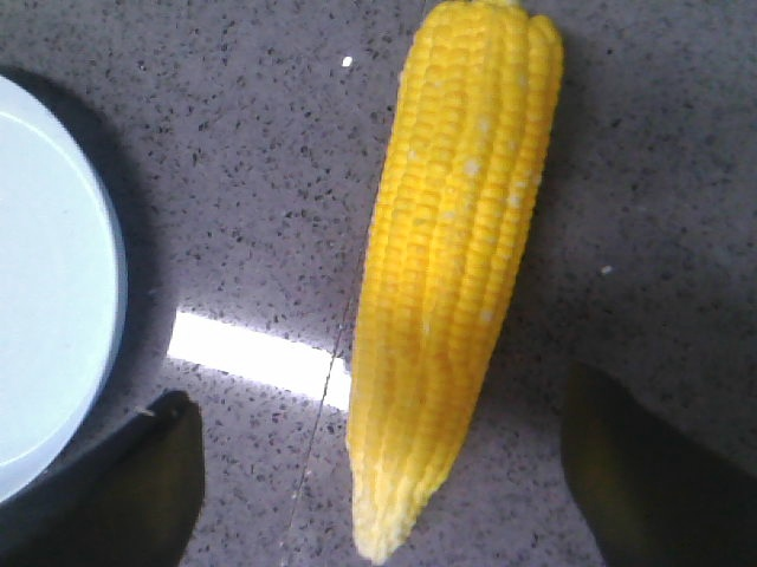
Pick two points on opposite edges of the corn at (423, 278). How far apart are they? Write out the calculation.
Physical size ≈ 4.8 cm
Edges: (364, 266), (510, 297)
Apparent size = √((510 - 364)² + (297 - 266)²) = 149 px
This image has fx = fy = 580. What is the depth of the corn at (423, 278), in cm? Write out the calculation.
Distance = focal length · physical size / apparent size = 580 · 4.8 / 149 = 18.7 cm
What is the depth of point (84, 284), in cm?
23.3
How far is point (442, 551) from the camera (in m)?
0.218
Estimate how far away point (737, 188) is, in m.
0.205
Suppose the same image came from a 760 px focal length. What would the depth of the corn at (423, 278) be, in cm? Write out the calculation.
Distance = focal length · physical size / apparent size = 760 · 4.8 / 149 = 24.5 cm
